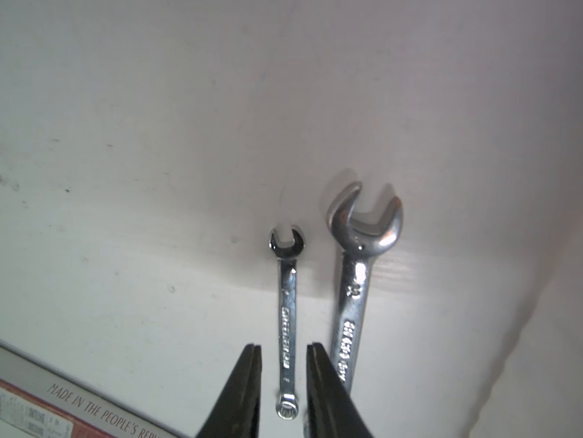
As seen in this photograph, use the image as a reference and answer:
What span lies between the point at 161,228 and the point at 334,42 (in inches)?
3.82

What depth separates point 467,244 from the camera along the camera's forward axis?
0.093 metres

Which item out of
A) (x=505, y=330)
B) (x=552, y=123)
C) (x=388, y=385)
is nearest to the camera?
(x=552, y=123)

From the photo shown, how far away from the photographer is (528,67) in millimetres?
71

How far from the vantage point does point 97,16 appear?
8.1 centimetres

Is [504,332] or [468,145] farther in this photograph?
[504,332]

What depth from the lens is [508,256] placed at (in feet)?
0.303

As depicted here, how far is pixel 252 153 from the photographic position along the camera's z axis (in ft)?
0.299

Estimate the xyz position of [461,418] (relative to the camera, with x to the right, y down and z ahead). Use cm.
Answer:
(8.6, 9.4, 12.7)

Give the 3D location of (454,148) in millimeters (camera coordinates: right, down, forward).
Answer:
(53, -22, 81)

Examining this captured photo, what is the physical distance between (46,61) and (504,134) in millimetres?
162

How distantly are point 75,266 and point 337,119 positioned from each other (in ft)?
0.480

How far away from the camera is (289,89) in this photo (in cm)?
8.2

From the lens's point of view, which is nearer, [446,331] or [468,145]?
[468,145]

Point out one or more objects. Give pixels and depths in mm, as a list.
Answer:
- small wrench (288, 314): 118 mm
- white table (128, 227): 112 mm

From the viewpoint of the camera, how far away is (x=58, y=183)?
10.8 centimetres

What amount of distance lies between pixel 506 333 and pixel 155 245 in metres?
0.157

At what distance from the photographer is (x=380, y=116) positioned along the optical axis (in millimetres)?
81
